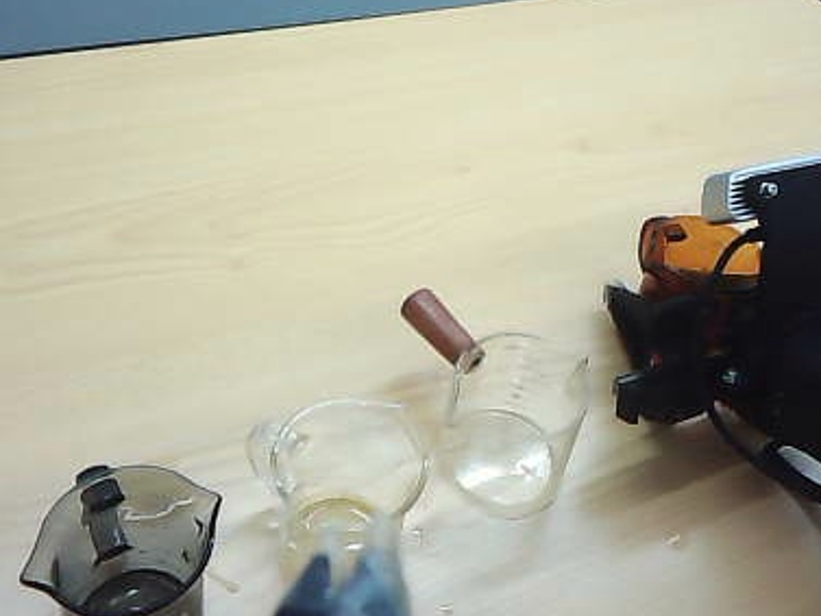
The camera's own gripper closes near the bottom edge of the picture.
remaining stroke from the gripper tips to the cup near column 342, row 464: 0.27 metres
